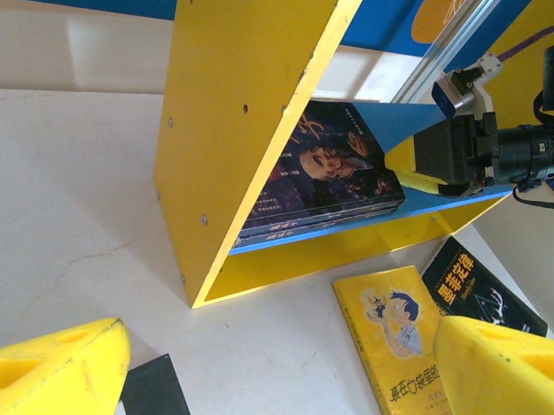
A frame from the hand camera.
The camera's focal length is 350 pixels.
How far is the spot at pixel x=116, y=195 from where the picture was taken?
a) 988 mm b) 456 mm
b
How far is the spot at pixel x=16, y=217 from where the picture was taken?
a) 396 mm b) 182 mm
a
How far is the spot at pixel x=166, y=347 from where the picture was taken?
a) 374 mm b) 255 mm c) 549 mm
a
